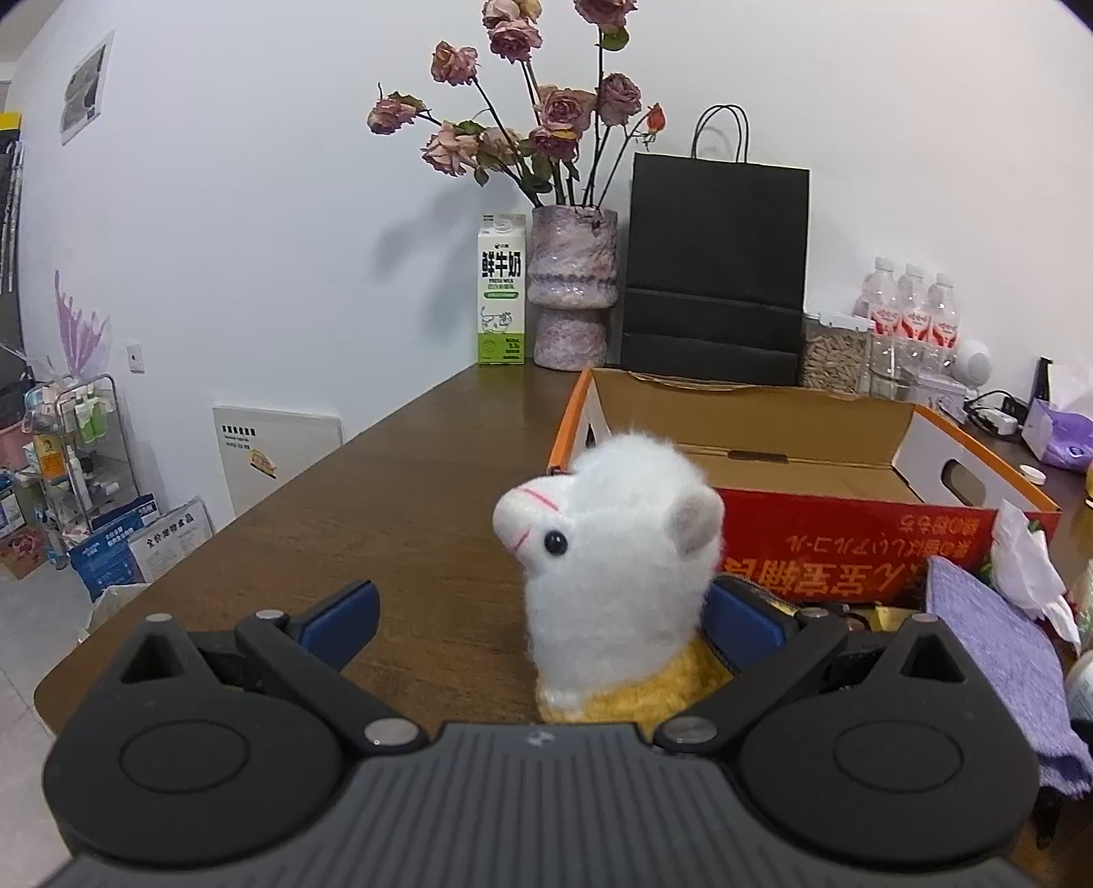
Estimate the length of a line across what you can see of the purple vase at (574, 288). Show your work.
Real size ≈ 12.8 cm
Edges: (527, 288), (616, 288)
Size in pixels = 616 - 527 = 89 px
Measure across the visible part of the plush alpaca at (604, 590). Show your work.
Real size ≈ 5.6 cm
Edges: (526, 610), (719, 562)
Size in pixels = sqrt((719 - 526)^2 + (610 - 562)^2) = 199 px
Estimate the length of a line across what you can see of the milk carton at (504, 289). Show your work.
Real size ≈ 7.0 cm
Edges: (478, 289), (525, 289)
Size in pixels = 525 - 478 = 47 px
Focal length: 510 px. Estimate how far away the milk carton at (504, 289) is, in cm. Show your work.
Distance = focal length * real size / size in pixels = 510 * 7.0 / 47 = 76.0 cm
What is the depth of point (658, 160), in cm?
61.0
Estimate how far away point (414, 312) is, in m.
0.89
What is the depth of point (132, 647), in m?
0.07
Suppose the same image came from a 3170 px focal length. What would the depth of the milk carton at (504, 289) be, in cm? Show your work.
Distance = focal length * real size / size in pixels = 3170 * 7.0 / 47 = 472.1 cm
